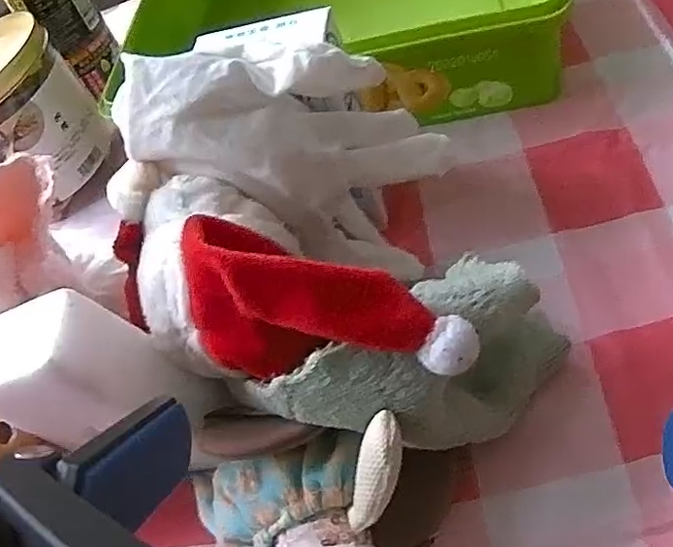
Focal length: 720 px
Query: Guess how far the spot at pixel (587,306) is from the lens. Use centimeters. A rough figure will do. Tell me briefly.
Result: The camera sees the spot at pixel (587,306) at a depth of 29 cm.
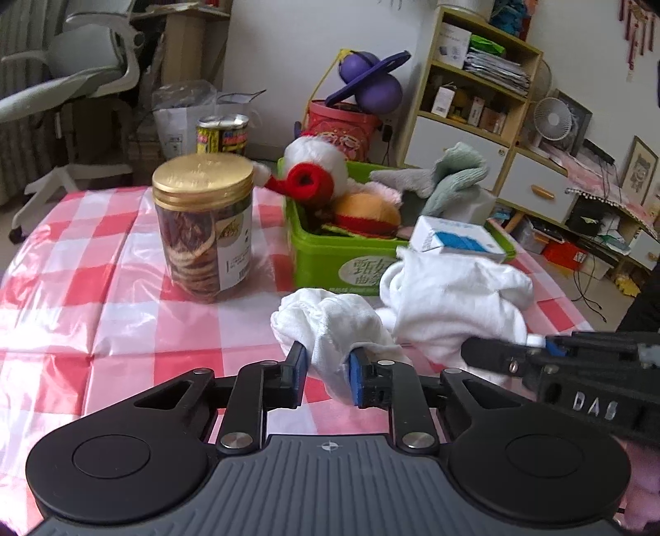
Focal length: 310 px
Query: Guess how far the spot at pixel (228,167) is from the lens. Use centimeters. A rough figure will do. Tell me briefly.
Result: The camera sees the spot at pixel (228,167) at a depth of 23 cm.
